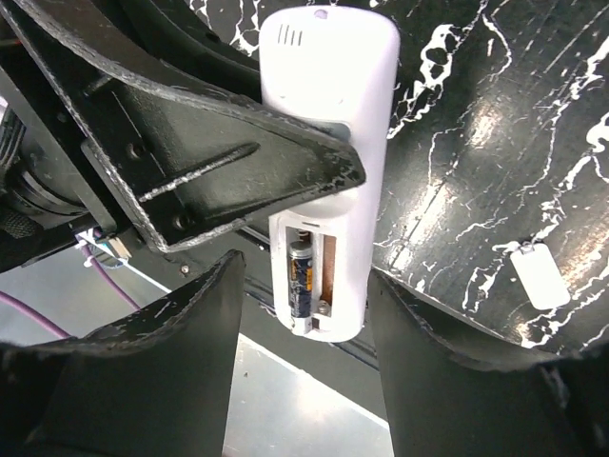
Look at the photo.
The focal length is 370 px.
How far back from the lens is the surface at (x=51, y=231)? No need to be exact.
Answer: 22 centimeters
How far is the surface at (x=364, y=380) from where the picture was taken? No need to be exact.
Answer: 40 centimeters
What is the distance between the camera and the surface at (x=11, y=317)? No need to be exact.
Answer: 62 centimeters
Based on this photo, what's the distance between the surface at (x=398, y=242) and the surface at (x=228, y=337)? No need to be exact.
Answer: 24 centimeters
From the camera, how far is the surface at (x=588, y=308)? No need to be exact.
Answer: 30 centimeters
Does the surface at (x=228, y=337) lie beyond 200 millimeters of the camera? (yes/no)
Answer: no
